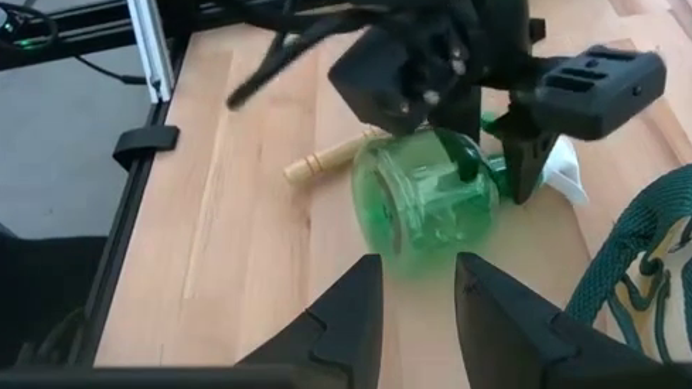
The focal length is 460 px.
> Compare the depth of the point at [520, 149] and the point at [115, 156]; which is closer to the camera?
the point at [520, 149]
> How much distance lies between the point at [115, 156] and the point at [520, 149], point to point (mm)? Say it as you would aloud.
three hundred sixty-two millimetres
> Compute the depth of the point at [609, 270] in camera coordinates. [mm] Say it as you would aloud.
one hundred sixty-two millimetres
